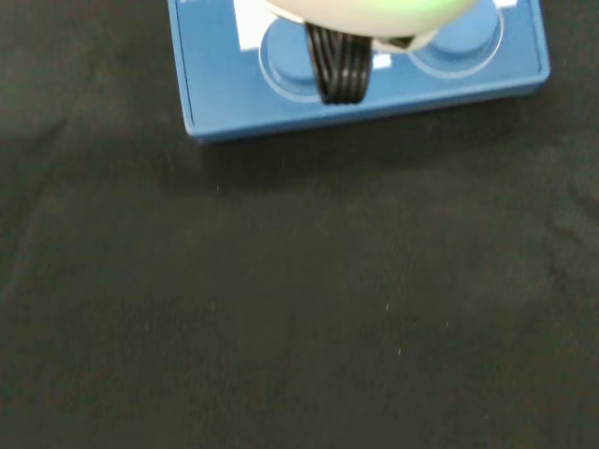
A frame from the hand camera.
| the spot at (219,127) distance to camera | 25.2 cm |
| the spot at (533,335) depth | 22.3 cm |
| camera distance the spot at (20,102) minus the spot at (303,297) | 4.8 cm |
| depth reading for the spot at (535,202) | 24.5 cm |
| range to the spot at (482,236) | 24.1 cm |
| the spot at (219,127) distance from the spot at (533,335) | 15.5 cm |
